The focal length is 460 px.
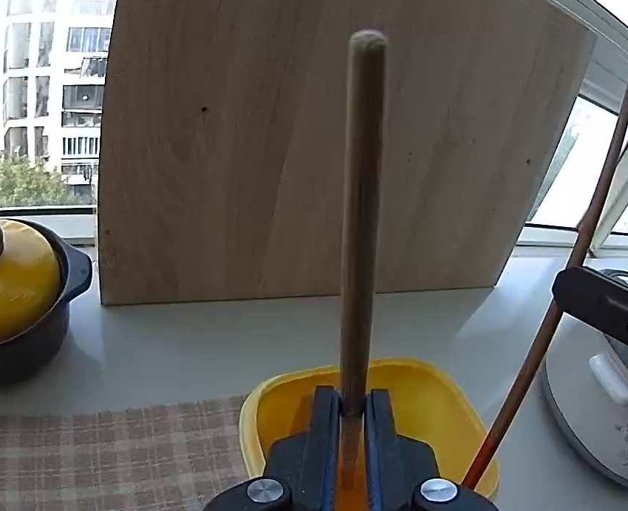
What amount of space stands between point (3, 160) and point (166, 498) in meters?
0.41

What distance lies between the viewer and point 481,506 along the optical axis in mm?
68

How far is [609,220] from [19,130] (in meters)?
1.07

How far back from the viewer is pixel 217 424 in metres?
0.37

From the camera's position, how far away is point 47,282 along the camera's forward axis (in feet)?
1.10

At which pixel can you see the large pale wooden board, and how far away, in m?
(318, 115), 0.415 m

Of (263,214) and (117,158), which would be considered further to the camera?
(263,214)

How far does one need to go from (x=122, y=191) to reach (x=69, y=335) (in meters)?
0.15

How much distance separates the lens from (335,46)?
1.253 feet

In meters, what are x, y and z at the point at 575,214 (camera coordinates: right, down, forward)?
(0.576, -0.100, 0.889)

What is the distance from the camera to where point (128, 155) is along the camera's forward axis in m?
0.37

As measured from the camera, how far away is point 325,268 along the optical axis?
0.52 meters

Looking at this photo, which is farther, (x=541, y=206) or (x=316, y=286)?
(x=541, y=206)

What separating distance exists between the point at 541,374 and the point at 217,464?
0.42m

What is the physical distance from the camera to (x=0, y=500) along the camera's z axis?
0.811 feet

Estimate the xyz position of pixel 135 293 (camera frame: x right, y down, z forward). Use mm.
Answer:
(-185, 37, 445)

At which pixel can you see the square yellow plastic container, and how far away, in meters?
[421, 411], 0.298 meters

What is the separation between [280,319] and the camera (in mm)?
495

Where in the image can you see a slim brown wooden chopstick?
(363, 219)

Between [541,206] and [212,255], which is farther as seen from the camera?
[541,206]

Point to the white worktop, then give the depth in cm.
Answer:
(170, 337), 43.2 cm
